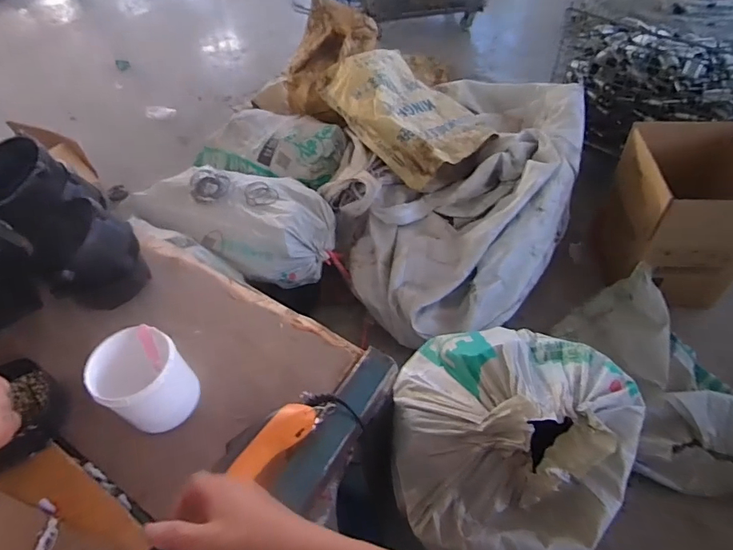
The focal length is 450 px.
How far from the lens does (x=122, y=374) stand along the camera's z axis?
1.713 feet

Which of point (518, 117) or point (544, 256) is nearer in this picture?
point (544, 256)

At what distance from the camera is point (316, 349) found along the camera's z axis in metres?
0.628

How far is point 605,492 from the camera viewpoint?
1.983 feet

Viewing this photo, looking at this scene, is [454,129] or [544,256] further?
[454,129]

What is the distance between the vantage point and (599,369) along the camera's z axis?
25.82 inches

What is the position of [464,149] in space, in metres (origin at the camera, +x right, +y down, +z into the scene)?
(0.356, -0.458, 1.627)

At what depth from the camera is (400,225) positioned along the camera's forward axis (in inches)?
61.11

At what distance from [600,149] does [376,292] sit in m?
1.280

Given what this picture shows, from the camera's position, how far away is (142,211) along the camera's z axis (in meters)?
1.739

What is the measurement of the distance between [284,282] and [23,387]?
0.906 metres

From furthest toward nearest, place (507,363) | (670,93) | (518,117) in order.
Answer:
(518,117), (670,93), (507,363)

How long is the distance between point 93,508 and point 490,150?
1.575m

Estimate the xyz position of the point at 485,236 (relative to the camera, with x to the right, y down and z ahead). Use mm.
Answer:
(355, -116, 1340)

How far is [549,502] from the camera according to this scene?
63.8 cm

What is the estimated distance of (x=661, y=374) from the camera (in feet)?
4.865

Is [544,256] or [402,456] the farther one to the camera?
[544,256]

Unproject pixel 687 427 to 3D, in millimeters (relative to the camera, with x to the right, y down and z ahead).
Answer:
(878, 416, 1224)

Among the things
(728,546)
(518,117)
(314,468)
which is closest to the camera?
(314,468)

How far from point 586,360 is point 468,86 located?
66.33 inches

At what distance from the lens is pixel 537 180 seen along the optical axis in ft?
4.566

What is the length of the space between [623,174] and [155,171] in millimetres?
2232

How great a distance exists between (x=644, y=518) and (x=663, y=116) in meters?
1.451
